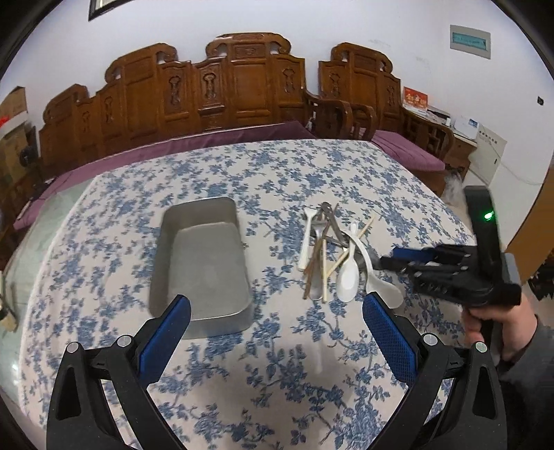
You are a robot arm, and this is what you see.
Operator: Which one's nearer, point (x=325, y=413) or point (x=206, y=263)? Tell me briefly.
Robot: For point (x=325, y=413) versus point (x=206, y=263), closer to the camera is point (x=325, y=413).
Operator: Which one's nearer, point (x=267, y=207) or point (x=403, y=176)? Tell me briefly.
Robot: For point (x=267, y=207) versus point (x=403, y=176), closer to the camera is point (x=267, y=207).
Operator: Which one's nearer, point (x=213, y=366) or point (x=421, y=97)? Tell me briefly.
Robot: For point (x=213, y=366) versus point (x=421, y=97), closer to the camera is point (x=213, y=366).
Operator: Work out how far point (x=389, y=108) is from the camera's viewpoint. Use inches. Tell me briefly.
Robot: The z-distance from the camera to point (x=389, y=108) is 48.5 in.
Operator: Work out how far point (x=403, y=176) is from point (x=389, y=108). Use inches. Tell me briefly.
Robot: A straight line from point (x=403, y=176) to point (x=389, y=108) would be 44.6 in long.
